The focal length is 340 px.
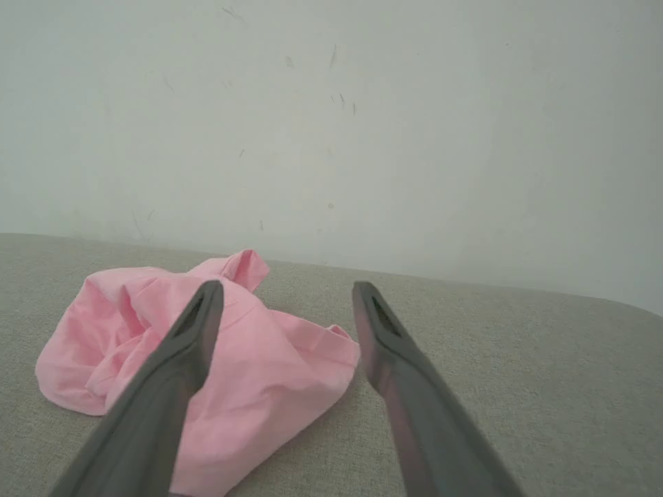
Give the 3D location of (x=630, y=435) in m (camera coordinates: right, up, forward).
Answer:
(0.210, -0.132, 0.254)

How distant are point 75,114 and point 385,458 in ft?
2.314

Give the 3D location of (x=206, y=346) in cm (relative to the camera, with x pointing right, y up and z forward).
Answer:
(-3.2, -2.5, 8.5)

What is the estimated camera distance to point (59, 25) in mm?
491

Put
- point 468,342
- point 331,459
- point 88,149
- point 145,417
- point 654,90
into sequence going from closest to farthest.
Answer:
point 145,417 → point 331,459 → point 468,342 → point 654,90 → point 88,149

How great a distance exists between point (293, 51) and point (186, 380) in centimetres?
51.0

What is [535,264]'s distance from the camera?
22.73 inches

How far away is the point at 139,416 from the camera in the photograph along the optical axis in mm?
60

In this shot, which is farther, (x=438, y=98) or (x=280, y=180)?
(x=280, y=180)

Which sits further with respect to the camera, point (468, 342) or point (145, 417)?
point (468, 342)

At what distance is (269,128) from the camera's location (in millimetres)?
529

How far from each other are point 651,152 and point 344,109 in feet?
1.363

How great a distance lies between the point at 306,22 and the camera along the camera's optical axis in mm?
461

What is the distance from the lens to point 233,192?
0.585 meters

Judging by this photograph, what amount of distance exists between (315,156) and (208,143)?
183 millimetres

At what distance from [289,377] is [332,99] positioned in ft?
1.402

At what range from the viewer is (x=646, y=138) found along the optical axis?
48.1 cm

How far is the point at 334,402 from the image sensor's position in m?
0.225

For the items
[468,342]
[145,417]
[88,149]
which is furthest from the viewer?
[88,149]

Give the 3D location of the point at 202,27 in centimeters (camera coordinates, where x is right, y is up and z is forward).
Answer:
(-18.9, 32.6, 47.5)

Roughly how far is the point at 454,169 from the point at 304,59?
0.271 metres

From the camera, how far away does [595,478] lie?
222mm

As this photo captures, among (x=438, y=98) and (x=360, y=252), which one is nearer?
(x=438, y=98)
